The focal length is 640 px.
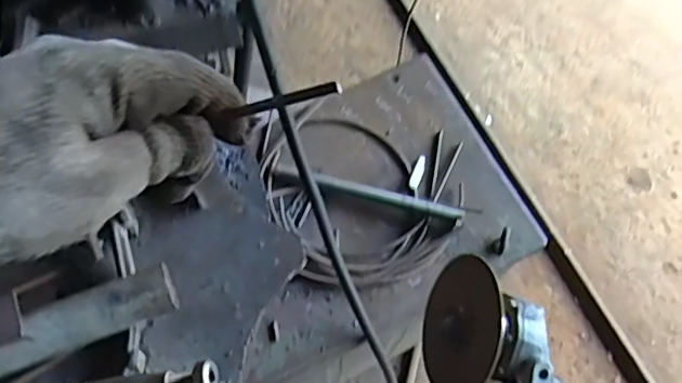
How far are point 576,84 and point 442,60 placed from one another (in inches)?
14.33

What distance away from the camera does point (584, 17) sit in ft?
5.715

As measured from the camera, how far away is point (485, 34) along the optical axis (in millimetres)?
1655

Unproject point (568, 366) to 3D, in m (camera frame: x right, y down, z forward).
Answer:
(0.451, 0.346, 1.260)

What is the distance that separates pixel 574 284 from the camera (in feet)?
4.312

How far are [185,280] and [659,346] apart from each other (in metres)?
1.154

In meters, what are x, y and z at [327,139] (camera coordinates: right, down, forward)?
(-0.018, -0.071, 0.866)

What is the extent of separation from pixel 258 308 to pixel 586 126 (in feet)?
4.247

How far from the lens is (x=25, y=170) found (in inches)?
8.62

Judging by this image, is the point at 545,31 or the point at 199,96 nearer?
the point at 199,96

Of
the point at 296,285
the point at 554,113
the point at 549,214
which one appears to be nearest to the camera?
the point at 296,285

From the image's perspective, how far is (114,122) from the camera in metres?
0.244

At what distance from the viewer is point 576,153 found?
149.5cm

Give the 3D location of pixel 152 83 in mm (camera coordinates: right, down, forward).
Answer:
(-73, -42, 247)

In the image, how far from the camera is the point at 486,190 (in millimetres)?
832

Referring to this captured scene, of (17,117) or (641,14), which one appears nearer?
(17,117)

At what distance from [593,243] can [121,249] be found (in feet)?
3.853

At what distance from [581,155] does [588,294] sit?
1.177 feet

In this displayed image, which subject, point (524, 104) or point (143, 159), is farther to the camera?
point (524, 104)

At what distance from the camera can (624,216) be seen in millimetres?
1429

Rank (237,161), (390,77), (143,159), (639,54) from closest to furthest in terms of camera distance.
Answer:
1. (143,159)
2. (237,161)
3. (390,77)
4. (639,54)

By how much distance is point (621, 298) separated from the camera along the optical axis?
1326 mm

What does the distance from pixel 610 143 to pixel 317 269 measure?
101.5cm
